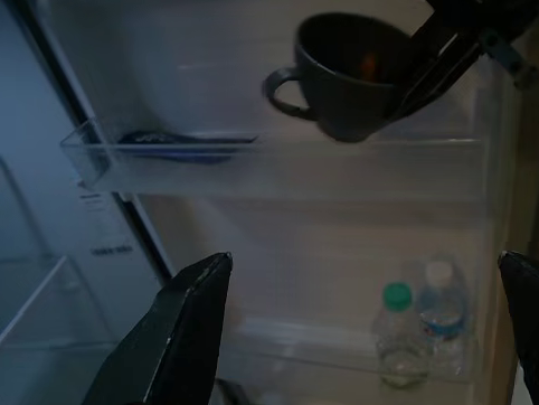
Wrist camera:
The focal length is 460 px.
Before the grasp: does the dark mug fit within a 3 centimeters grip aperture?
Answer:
Nope.
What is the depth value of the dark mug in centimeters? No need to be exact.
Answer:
30
